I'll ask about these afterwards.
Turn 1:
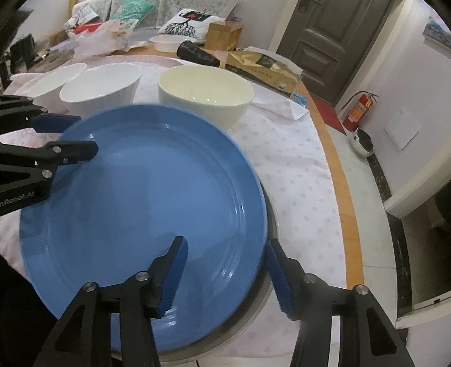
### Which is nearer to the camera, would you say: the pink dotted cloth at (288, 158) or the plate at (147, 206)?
The plate is closest.

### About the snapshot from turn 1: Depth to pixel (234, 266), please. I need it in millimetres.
Close to 118 mm.

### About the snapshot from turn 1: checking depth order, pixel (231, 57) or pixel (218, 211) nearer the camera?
Pixel (218, 211) is the nearer one.

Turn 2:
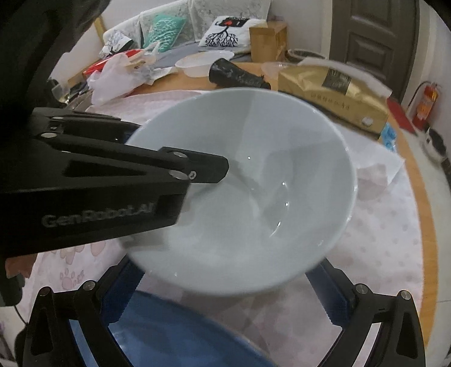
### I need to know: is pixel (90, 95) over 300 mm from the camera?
Yes.

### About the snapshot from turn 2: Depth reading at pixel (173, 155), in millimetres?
Somewhere near 80 mm.

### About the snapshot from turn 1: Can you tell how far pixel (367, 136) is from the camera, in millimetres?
Looks like 1288 mm.

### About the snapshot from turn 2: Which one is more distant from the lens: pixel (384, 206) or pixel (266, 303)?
Looks like pixel (384, 206).

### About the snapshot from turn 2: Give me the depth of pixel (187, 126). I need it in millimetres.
Its depth is about 119 mm.

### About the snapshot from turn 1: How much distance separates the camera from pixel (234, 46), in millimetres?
Approximately 1252 mm.

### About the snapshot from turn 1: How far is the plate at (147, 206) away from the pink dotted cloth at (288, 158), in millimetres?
I'd say 193 mm.

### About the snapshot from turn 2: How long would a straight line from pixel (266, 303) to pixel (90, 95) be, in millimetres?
About 609 mm.

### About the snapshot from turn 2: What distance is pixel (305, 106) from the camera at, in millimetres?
Its depth is about 97 mm.

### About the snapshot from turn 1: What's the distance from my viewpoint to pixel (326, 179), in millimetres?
242 mm from the camera.

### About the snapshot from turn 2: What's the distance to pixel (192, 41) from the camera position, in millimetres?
Roughly 1218 mm from the viewpoint.

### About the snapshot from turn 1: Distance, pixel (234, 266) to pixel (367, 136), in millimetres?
Just about 1803 mm.

